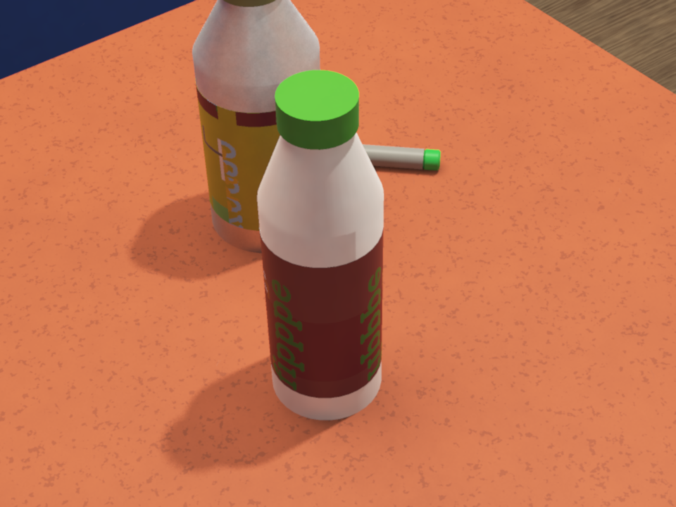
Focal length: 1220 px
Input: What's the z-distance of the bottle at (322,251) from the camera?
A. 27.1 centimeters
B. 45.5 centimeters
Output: B
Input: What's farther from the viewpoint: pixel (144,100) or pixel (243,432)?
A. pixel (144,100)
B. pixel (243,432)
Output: A
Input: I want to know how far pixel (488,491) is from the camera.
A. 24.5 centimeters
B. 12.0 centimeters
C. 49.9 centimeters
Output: C
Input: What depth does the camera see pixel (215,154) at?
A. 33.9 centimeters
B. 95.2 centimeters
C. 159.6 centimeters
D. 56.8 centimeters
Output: D
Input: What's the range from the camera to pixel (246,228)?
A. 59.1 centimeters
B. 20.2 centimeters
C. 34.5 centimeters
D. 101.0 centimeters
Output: A
